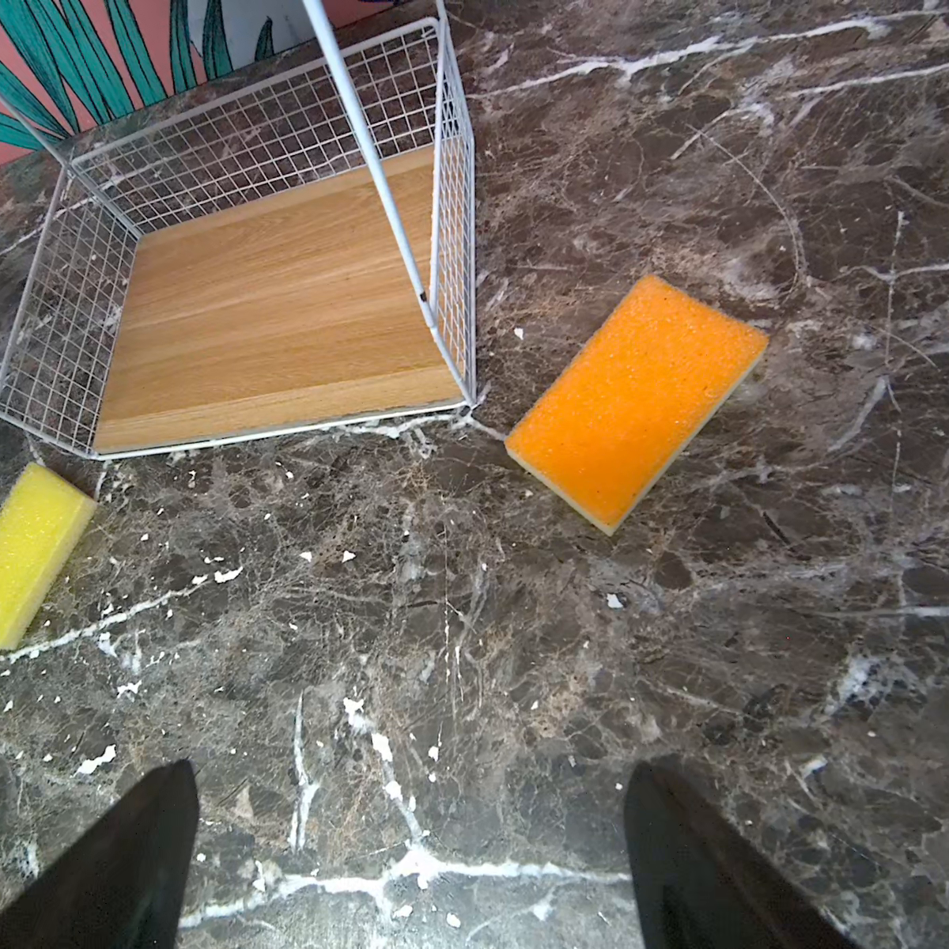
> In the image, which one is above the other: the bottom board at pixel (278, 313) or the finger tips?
In the image, the bottom board at pixel (278, 313) is above the finger tips.
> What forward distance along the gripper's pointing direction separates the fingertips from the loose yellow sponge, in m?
In the pointing direction, the distance still to close between the jaws and the loose yellow sponge is 0.267 m.
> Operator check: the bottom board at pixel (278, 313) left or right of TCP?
To reach the bottom board, the hand has to go left.
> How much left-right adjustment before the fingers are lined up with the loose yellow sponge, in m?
The horizontal offset in the image from the tool tip to the loose yellow sponge is 0.274 m left.
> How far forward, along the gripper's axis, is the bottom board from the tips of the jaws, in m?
Moving straight along its axis, the tool tip reaches the level of the bottom board after 0.333 m.
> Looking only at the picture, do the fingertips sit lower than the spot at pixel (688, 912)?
No.
